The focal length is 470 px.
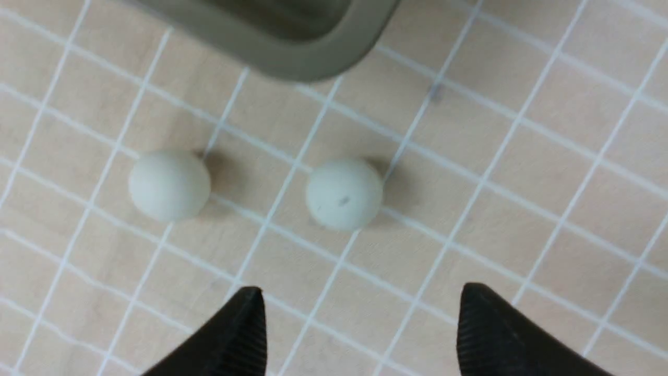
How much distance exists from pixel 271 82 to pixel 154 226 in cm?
10.6

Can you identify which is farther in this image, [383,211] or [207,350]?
[383,211]

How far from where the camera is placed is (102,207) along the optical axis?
0.27m

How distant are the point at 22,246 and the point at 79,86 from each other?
10.1cm

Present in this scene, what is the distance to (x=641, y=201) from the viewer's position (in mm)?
256

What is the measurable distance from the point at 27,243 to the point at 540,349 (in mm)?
296

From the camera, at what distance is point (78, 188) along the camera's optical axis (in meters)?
0.27

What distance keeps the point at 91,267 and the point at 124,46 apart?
0.13 m

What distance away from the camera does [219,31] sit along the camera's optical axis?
17.2 cm

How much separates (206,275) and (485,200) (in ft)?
0.54

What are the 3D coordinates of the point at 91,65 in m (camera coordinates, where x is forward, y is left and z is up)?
(0.266, 0.141, 0.074)

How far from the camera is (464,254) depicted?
0.26 m

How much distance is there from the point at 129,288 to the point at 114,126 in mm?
94

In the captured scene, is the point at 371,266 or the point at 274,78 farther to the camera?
the point at 371,266

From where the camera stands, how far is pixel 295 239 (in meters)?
0.27

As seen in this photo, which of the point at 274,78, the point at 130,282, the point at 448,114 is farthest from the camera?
the point at 130,282

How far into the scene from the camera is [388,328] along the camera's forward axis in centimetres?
27.0

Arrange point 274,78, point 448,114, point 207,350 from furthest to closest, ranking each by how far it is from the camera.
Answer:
point 448,114
point 274,78
point 207,350

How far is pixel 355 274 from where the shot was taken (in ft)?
0.88

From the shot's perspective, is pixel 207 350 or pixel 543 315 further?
pixel 543 315

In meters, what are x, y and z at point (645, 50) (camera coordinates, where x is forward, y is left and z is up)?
(0.249, -0.158, 0.076)

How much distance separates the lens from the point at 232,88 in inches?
10.34

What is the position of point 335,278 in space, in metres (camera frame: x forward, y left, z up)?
(0.269, 0.005, -0.047)
